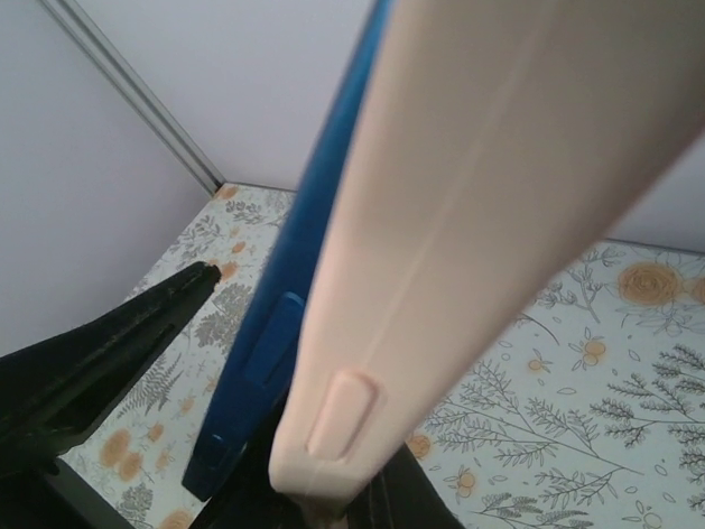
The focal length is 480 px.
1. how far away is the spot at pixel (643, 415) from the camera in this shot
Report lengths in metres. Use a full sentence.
The range from the camera to the spot at pixel (643, 415) is 0.312 metres.
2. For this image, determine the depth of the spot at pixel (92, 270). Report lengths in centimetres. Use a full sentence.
The spot at pixel (92, 270) lies at roughly 69.2 centimetres from the camera.
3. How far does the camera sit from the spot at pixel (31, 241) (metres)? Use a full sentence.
The spot at pixel (31, 241) is at a depth of 0.626 metres.
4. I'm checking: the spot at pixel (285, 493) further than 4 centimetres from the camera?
yes
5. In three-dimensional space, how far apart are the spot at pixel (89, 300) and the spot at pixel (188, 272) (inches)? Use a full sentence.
A straight line from the spot at pixel (89, 300) to the spot at pixel (188, 272) would be 26.2 inches long.
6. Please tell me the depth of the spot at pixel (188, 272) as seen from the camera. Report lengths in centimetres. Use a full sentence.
From the viewpoint of this photo, the spot at pixel (188, 272) is 13.1 centimetres away.
